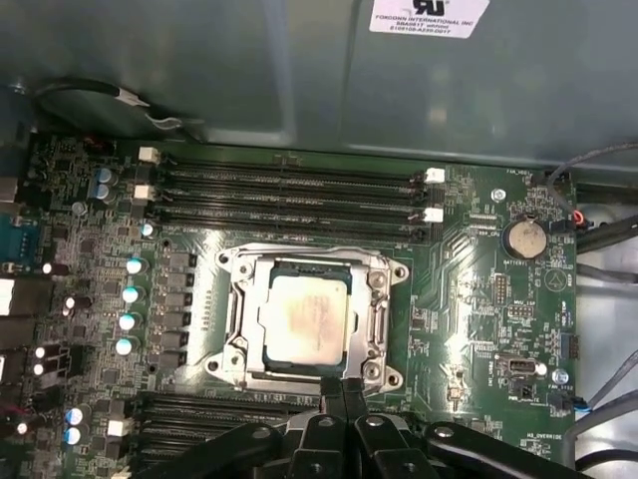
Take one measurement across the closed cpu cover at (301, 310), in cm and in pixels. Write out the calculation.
Real span ~ 7.5 cm
Edges: (296, 393), (305, 247)
Span in pixels = sqrt((305 - 296)**2 + (393 - 247)**2) = 146 px
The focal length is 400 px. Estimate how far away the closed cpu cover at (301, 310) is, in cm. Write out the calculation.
Distance from the camera = focal length * real span / span in pixels = 400 * 7.5 / 146 = 20.5 cm
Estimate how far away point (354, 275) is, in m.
0.20
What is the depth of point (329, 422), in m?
0.11
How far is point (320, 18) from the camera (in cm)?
11.5
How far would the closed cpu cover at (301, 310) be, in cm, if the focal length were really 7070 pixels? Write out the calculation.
Distance from the camera = focal length * real span / span in pixels = 7070 * 7.5 / 146 = 363.2 cm
